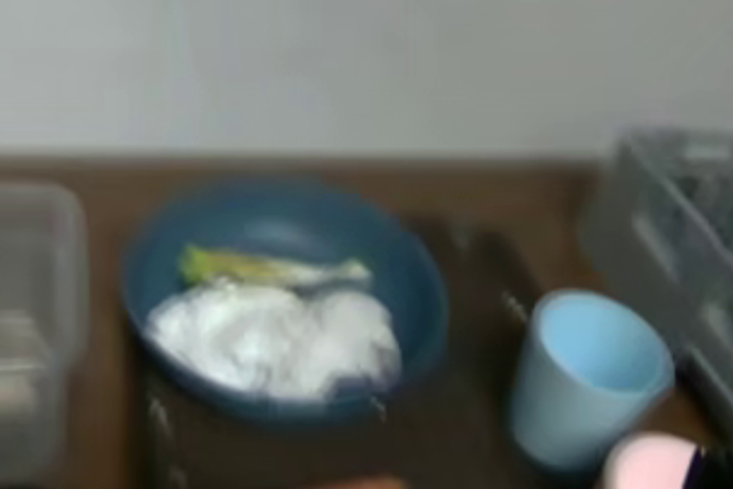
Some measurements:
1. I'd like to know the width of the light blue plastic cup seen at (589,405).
10.2 cm
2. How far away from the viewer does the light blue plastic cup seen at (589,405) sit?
42.2 cm
